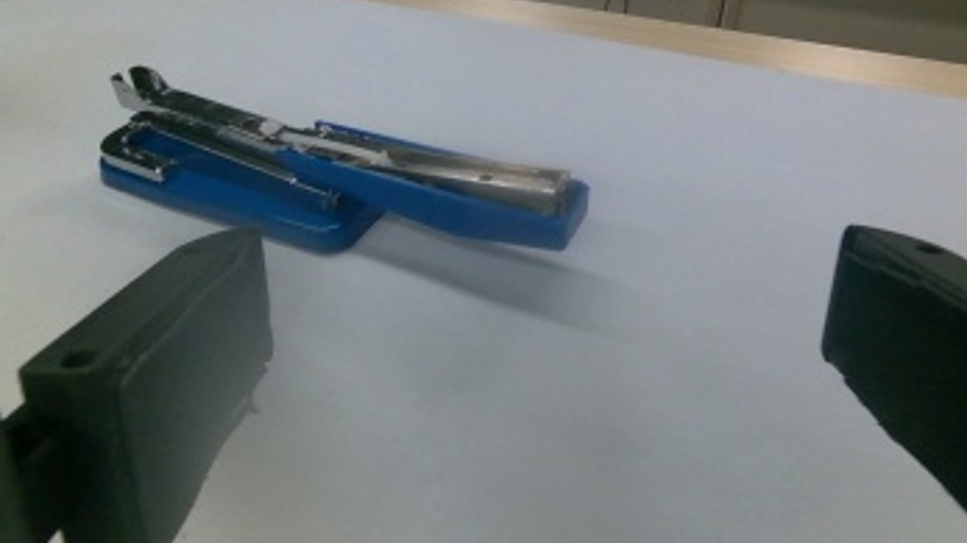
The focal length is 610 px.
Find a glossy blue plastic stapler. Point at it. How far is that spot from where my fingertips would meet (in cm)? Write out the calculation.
Where the fingertips would meet: pixel (537, 243), depth ~ 11.2 cm
Glossy blue plastic stapler: pixel (305, 185), depth ~ 22.6 cm
Forward = object depth - fingertip depth = 22.6 - 11.2 = 11.4 cm
Right of the fingertips ~ -7.8 cm
Down from the fingertips ~ -1.5 cm
Total distance = sqrt(forward**2 + right**2 + down**2) = sqrt(11.4**2 + (-7.8)**2 + (-1.5)**2) = 13.9 cm
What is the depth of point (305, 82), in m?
0.34
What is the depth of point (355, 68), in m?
0.35
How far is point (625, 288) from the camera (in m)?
0.21
